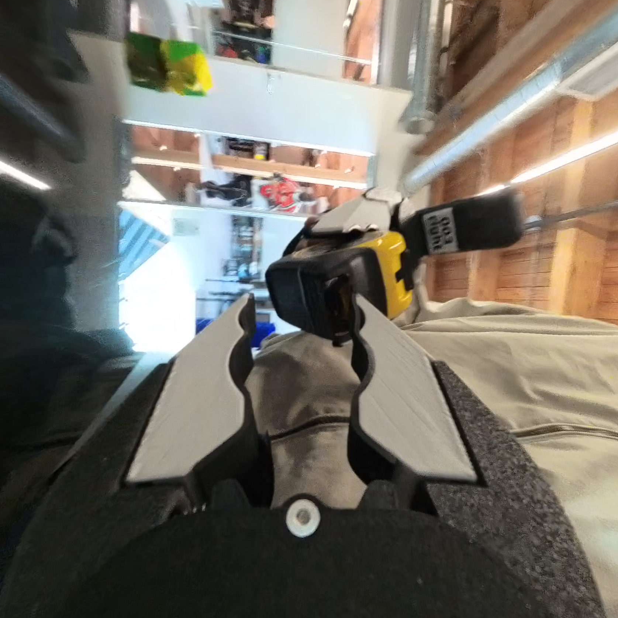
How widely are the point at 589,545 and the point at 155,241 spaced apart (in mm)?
442

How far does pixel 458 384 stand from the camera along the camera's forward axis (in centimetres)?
8.4

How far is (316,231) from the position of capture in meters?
0.181

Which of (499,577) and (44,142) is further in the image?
(44,142)

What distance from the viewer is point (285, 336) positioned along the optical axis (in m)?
0.375

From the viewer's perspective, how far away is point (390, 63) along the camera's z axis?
3.685m

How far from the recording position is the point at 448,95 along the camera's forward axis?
3.928 meters

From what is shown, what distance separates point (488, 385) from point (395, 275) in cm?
22.9

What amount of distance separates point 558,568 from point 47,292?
0.175 meters

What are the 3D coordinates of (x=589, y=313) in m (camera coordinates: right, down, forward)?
(2.147, 0.050, 2.309)

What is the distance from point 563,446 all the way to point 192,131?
12.603ft

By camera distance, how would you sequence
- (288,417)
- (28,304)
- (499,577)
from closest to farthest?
(499,577) < (28,304) < (288,417)

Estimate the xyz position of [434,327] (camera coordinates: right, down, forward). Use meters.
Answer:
(0.159, 0.027, 0.381)

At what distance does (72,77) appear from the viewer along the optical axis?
0.131 meters

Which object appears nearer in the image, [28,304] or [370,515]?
[370,515]

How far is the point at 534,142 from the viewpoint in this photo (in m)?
2.894

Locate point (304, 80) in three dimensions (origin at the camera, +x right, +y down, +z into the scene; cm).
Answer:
(-5.3, -222.4, 306.9)

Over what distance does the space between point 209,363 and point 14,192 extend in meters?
0.088

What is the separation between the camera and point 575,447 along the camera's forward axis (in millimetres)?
255

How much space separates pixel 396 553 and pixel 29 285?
14.6cm

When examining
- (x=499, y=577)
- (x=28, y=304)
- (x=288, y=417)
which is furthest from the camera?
(x=288, y=417)

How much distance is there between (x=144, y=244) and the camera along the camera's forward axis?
0.869 feet
